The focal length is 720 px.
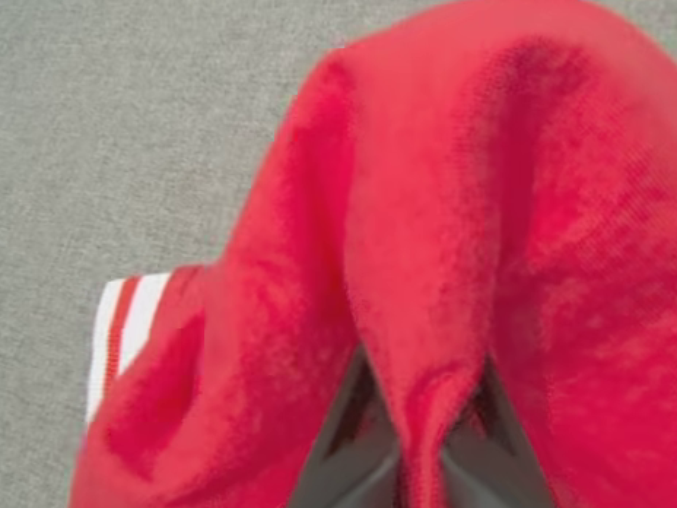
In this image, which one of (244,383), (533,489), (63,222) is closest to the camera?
(533,489)

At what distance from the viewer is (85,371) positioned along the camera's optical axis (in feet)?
0.70

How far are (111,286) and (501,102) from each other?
0.16m

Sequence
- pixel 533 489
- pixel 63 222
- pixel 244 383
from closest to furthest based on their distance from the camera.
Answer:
1. pixel 533 489
2. pixel 244 383
3. pixel 63 222

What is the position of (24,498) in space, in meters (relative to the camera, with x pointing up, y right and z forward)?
(-0.071, -0.090, 0.209)

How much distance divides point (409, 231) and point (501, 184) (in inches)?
0.54

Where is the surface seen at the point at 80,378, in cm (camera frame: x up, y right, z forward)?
(-3.7, -7.5, 21.3)

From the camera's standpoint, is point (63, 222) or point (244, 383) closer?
point (244, 383)

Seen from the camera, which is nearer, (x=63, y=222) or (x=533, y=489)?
(x=533, y=489)

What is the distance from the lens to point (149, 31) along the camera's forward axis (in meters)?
0.27

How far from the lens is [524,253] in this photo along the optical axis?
9.5 centimetres

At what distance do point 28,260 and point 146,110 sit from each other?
0.06 metres

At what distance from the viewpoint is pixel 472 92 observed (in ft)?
0.29

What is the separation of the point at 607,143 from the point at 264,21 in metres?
0.17

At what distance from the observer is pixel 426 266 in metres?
0.09

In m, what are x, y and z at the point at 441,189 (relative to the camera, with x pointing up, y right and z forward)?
(0.008, 0.013, 0.087)

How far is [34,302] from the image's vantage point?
236mm

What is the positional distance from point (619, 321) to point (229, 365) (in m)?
0.05

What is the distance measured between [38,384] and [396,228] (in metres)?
0.17

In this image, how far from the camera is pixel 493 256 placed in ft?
0.29

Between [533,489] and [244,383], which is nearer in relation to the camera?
[533,489]

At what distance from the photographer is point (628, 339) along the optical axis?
0.10m

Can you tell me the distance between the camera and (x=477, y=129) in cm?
8.7
